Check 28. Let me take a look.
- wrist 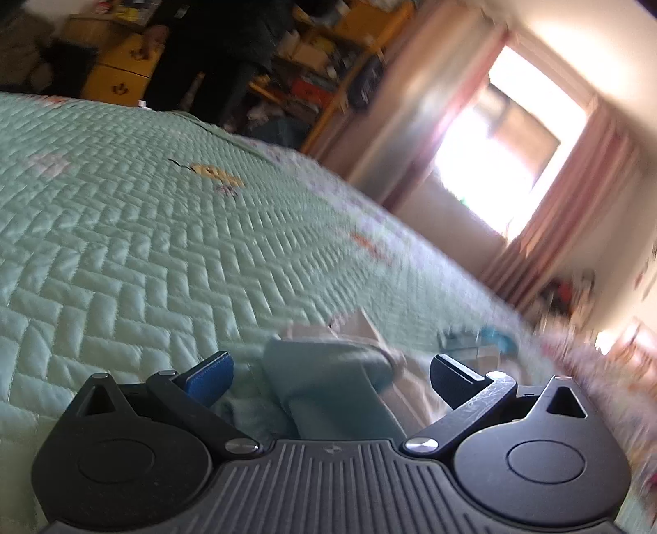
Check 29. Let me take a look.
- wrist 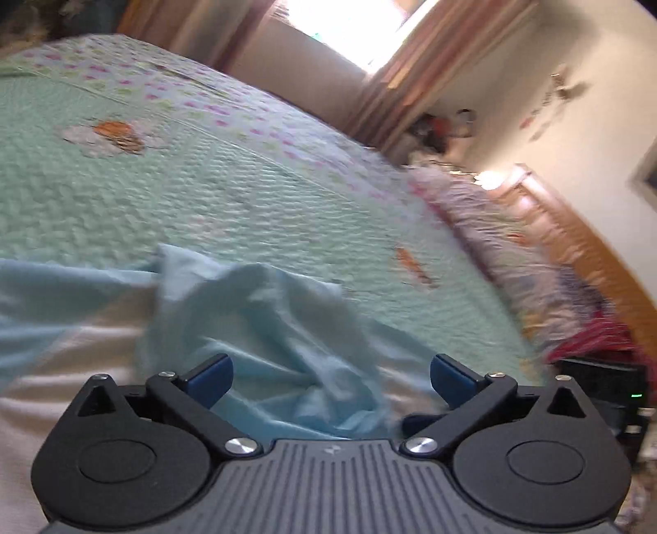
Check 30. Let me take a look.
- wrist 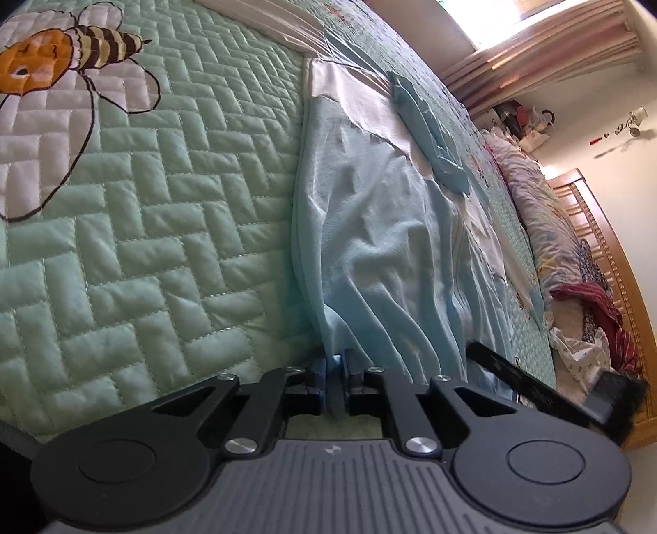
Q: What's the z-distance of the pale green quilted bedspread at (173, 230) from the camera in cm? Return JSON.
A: {"result_cm": 11.8}
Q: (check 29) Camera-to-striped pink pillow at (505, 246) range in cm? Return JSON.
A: {"result_cm": 95.0}
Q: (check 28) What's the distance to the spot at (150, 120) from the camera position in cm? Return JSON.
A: {"result_cm": 43.7}
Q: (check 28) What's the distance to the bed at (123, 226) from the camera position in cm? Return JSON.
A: {"result_cm": 18.7}
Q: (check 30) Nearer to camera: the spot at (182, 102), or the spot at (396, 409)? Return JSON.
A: {"result": "spot at (396, 409)"}
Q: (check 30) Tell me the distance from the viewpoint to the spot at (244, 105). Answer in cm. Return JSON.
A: {"result_cm": 17.3}
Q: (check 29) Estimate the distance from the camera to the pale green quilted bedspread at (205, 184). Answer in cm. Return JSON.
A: {"result_cm": 35.6}
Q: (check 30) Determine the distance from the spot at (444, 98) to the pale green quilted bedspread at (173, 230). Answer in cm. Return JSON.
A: {"result_cm": 128.2}
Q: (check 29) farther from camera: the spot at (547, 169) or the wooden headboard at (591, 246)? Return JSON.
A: {"result": "spot at (547, 169)"}
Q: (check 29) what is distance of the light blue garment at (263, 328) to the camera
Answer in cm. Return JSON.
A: {"result_cm": 24.4}
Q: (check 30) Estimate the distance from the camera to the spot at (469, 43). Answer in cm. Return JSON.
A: {"result_cm": 167.9}
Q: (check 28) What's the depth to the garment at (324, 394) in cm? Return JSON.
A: {"result_cm": 13.6}
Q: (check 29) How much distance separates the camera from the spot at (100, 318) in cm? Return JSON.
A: {"result_cm": 16.6}
